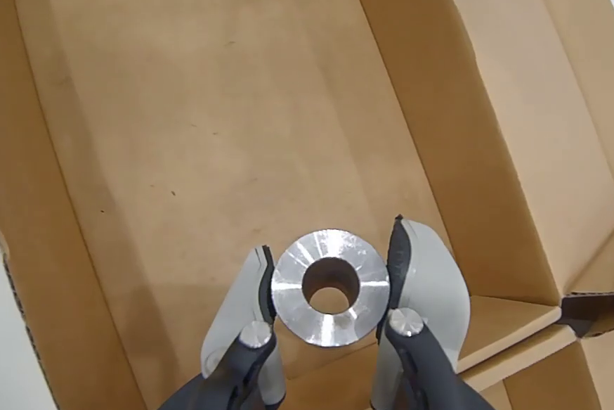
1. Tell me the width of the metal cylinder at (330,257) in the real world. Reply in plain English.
In reality, the metal cylinder at (330,257) is 4 centimeters wide.
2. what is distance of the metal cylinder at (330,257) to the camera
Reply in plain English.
The metal cylinder at (330,257) sits 11 centimeters from the camera.
